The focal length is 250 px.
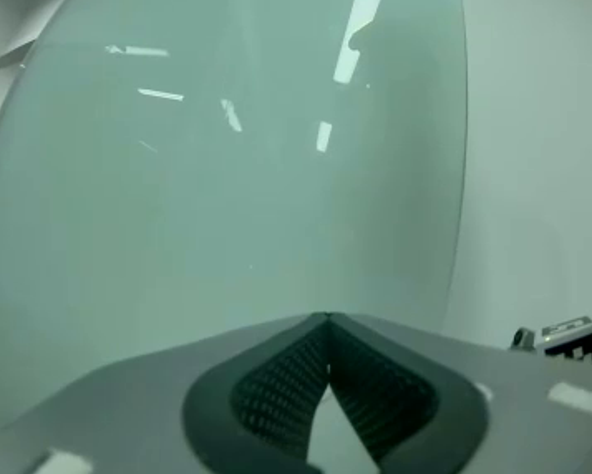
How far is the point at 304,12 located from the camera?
344 millimetres

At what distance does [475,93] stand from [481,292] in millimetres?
382

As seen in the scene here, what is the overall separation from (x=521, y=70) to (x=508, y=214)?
33.5cm

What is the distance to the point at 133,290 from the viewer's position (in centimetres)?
40.1

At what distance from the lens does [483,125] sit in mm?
360

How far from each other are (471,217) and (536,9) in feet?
2.041

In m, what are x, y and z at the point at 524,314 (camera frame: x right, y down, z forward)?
(0.457, 0.180, 0.388)

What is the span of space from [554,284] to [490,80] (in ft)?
1.519

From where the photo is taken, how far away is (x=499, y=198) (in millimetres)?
361

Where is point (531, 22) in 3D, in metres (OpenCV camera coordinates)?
(0.562, -0.506, 0.303)

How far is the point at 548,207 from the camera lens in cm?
35.0

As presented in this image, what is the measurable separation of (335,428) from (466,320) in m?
0.326

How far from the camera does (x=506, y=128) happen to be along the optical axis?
35.3 cm

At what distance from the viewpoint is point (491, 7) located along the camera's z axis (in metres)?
0.312

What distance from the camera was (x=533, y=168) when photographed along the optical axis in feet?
1.135

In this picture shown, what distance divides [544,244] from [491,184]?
7.28 inches

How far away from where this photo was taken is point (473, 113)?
36.0 cm

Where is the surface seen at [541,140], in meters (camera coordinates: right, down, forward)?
(0.498, -0.182, 0.340)
